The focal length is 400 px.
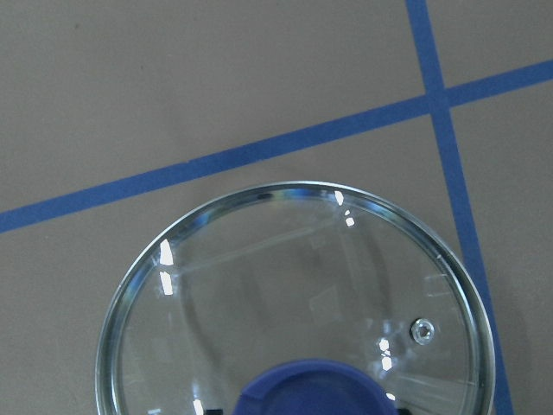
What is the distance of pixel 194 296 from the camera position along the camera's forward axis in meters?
0.216

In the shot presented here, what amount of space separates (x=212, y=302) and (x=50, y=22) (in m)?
0.165

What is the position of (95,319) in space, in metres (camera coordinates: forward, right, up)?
(0.221, -0.100, -0.061)

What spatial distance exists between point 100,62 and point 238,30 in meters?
0.072

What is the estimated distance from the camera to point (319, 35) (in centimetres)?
20.5

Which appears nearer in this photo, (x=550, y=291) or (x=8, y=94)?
(x=8, y=94)

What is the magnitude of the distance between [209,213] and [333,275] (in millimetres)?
75

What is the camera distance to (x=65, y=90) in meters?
0.205

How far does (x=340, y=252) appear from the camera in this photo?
0.710 feet

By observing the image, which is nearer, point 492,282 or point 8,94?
point 8,94

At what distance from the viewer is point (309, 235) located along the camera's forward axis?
0.707 feet

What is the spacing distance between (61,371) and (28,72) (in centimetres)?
16.2

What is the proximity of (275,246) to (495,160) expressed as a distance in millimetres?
127

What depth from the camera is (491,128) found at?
0.698 ft

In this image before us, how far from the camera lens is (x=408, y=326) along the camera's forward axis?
0.716 ft

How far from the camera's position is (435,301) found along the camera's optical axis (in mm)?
216

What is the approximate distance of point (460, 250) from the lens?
0.222m

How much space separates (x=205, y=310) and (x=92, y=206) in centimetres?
8.2

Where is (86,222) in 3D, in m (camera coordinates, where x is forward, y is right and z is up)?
(0.213, -0.101, -0.007)

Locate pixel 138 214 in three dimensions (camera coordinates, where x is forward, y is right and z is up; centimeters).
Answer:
(21.4, -7.3, -0.3)
